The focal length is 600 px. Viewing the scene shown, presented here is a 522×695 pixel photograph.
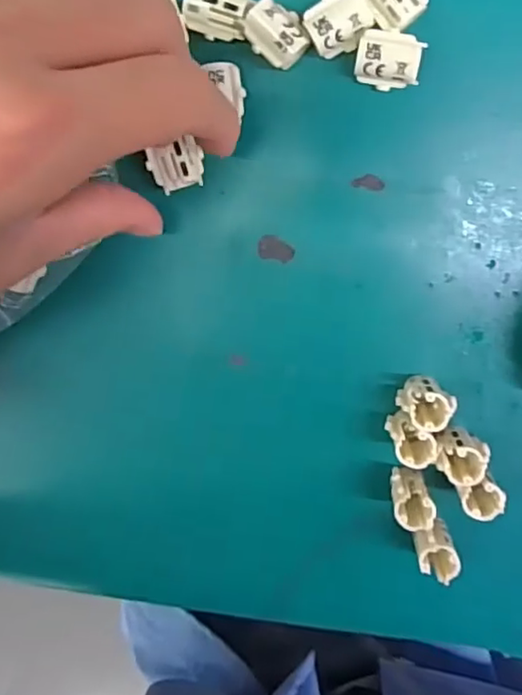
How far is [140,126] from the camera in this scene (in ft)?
0.455

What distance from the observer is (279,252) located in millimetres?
224

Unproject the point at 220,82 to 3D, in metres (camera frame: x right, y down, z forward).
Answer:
(-0.014, -0.093, 0.197)

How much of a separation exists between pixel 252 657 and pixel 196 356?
0.797 ft

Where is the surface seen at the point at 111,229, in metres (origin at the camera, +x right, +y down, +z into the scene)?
(-0.048, -0.040, 0.192)

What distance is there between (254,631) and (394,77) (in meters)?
0.376

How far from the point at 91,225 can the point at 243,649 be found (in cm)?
34.9

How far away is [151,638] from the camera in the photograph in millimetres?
470

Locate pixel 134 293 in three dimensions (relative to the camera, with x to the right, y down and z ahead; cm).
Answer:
(-5.6, -2.6, 26.7)

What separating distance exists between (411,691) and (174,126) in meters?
0.317

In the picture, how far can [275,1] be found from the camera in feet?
0.632

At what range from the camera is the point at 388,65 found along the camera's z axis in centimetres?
18.9

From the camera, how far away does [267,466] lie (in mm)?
315

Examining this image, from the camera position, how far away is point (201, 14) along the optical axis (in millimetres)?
191

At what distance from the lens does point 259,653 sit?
0.435 metres

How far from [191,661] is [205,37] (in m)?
0.409

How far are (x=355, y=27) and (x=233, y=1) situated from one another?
0.043 m

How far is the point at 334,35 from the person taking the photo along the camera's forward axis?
0.189m
